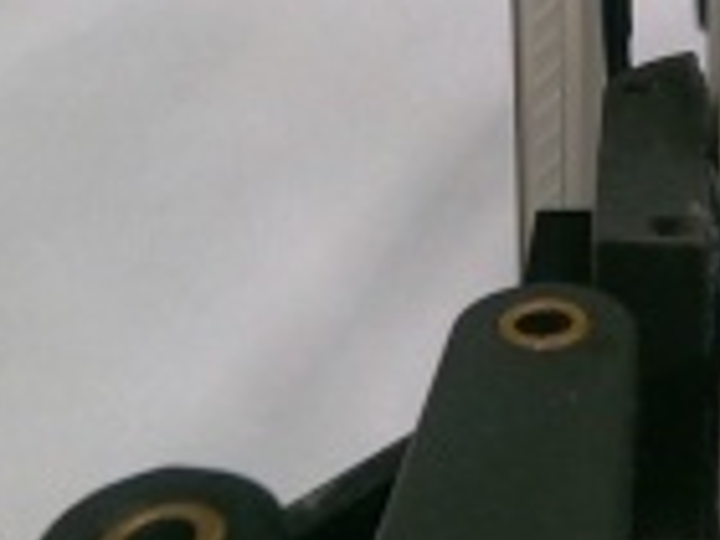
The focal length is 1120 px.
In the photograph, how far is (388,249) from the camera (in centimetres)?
27.4

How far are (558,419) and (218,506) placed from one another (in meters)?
0.019

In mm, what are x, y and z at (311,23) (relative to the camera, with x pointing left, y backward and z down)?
(13, -310, -67)

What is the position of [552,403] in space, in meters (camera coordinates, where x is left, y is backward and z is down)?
(-0.011, -0.064, 0.008)

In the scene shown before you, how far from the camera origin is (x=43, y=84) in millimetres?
271

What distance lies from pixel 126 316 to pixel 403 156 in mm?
84

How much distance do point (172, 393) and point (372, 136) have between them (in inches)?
3.52

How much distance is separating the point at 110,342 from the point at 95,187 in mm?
38

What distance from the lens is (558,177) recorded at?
13.7cm

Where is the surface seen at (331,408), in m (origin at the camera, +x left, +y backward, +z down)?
(0.005, -0.246, 0.029)

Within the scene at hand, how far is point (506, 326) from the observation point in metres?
0.072

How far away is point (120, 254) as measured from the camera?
0.826 ft

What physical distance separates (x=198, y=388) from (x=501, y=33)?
152 mm

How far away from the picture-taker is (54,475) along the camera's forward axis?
0.222m

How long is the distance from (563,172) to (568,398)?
7.6 cm

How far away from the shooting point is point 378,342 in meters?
0.259

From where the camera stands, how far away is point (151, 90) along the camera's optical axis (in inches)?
11.00

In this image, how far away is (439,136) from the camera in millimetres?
301
